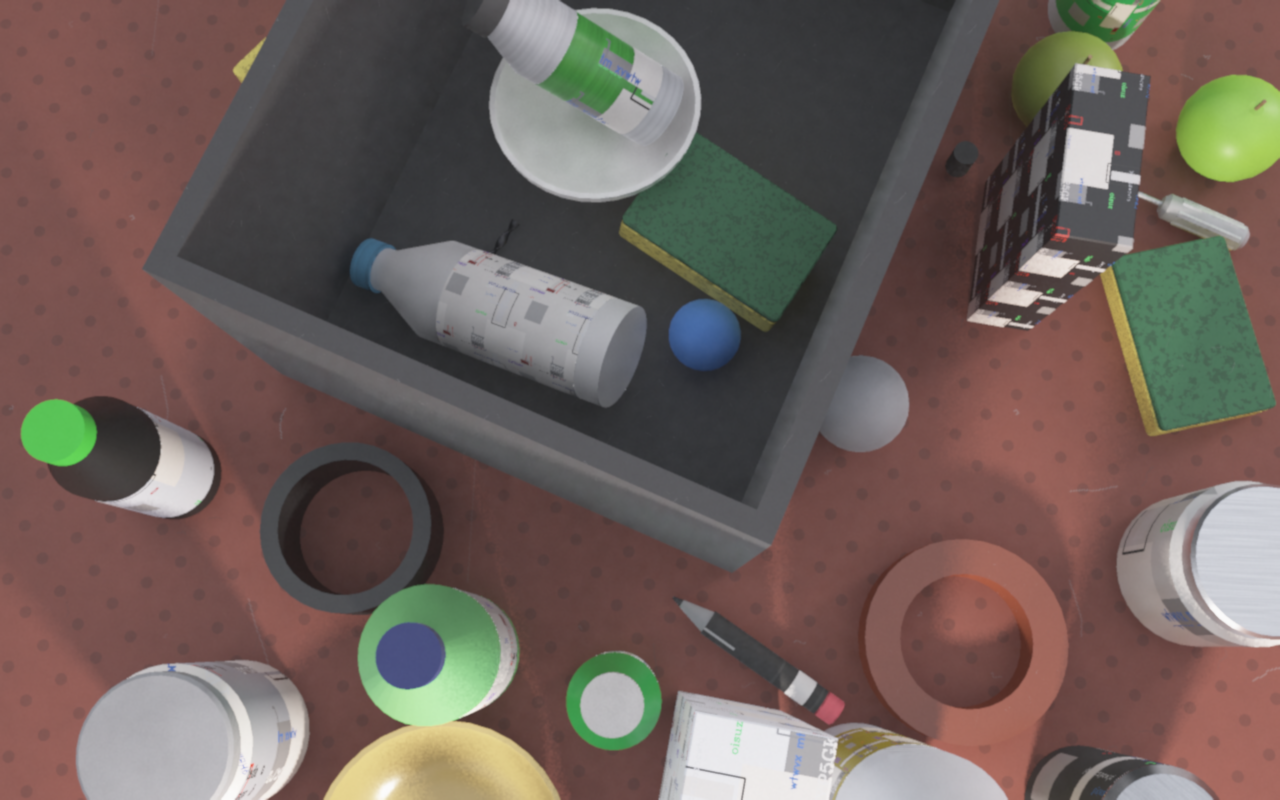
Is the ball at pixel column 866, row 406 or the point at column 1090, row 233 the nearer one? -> point at column 1090, row 233
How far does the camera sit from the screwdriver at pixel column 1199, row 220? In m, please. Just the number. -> 0.767
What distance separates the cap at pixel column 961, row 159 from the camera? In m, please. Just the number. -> 0.767
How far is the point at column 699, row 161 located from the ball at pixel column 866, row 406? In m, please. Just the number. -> 0.171
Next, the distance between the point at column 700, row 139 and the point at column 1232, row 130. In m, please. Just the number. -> 0.316
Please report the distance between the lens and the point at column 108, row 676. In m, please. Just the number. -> 0.728
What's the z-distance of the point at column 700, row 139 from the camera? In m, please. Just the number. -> 0.726
